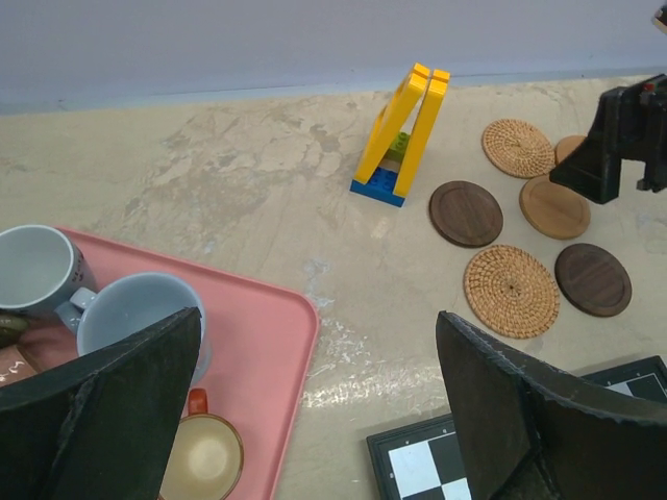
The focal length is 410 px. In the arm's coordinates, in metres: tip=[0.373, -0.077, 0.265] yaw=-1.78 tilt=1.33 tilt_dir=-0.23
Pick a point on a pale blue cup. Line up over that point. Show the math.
Pale blue cup: pixel (140, 299)
Where the gripper would land: (302, 409)
Gap right in the image ≈ -0.131 m
Gap up in the image ≈ 0.070 m
Image right, in the arm's axes = (cos(yaw), sin(yaw)) = (cos(-1.78), sin(-1.78)) = (-0.208, -0.978)
Image up, in the arm's axes = (-sin(yaw), cos(yaw)) = (0.978, -0.208)
Move = gap right × image right + gap up × image up = -0.131 × (-0.208, -0.978) + 0.070 × (0.978, -0.208) = (0.096, 0.114) m
Target = tip + move = (0.373, -0.077) + (0.096, 0.114) = (0.469, 0.037) m
Distance to move = √(0.096² + 0.114²) = 0.149 m
Lined up already (within 0.02 m)? 0.149 ≥ 0.02, so no
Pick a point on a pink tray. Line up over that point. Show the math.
Pink tray: pixel (263, 325)
Where the gripper would land: (302, 409)
Gap right in the image ≈ -0.041 m
Gap up in the image ≈ 0.075 m
Image right, in the arm's axes = (cos(yaw), sin(yaw)) = (cos(-1.78), sin(-1.78)) = (-0.208, -0.978)
Image up, in the arm's axes = (-sin(yaw), cos(yaw)) = (0.978, -0.208)
Move = gap right × image right + gap up × image up = -0.041 × (-0.208, -0.978) + 0.075 × (0.978, -0.208) = (0.082, 0.024) m
Target = tip + move = (0.373, -0.077) + (0.082, 0.024) = (0.455, -0.053) m
Distance to move = √(0.082² + 0.024²) = 0.085 m
Lined up already (within 0.02 m)? 0.085 ≥ 0.02, so no
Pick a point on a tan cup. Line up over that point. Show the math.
Tan cup: pixel (204, 466)
Where the gripper would land: (302, 409)
Gap right in the image ≈ -0.070 m
Gap up in the image ≈ -0.047 m
Image right, in the arm's axes = (cos(yaw), sin(yaw)) = (cos(-1.78), sin(-1.78)) = (-0.208, -0.978)
Image up, in the arm's axes = (-sin(yaw), cos(yaw)) = (0.978, -0.208)
Move = gap right × image right + gap up × image up = -0.070 × (-0.208, -0.978) + (-0.047) × (0.978, -0.208) = (-0.031, 0.078) m
Target = tip + move = (0.373, -0.077) + (-0.031, 0.078) = (0.342, 0.001) m
Distance to move = √((-0.031)² + 0.078²) = 0.084 m
Lined up already (within 0.02 m)? 0.084 ≥ 0.02, so no
